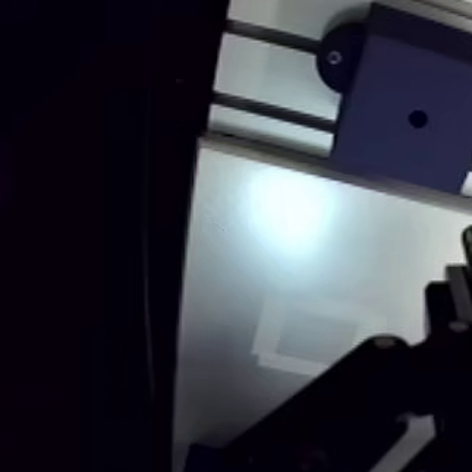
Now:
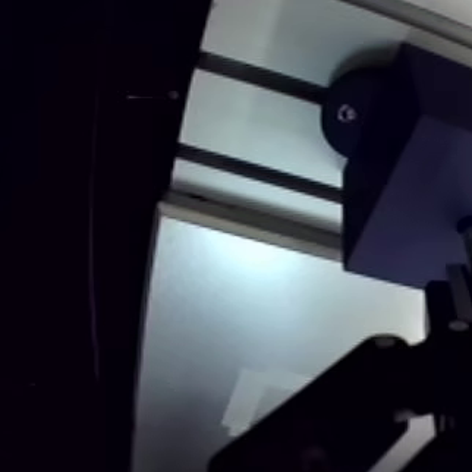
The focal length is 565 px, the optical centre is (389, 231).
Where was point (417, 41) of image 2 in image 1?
[384, 1]
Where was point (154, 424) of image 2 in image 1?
[194, 356]
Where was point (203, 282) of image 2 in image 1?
[233, 206]
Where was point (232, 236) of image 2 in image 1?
[255, 163]
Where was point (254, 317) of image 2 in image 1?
[275, 238]
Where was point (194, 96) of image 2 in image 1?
[223, 54]
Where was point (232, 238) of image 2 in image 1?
[255, 164]
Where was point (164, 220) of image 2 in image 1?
[203, 152]
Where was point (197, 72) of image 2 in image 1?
[225, 35]
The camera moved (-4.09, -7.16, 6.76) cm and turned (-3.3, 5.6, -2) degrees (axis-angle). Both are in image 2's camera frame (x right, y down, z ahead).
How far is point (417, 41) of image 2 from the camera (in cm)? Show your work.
Match in image 1: (384, 1)
Lens distortion: too large to triangulate
Depth ≈ 23.6 cm
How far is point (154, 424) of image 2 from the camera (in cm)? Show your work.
Match in image 1: (194, 356)
Lens distortion: too large to triangulate
Depth ≈ 39.1 cm
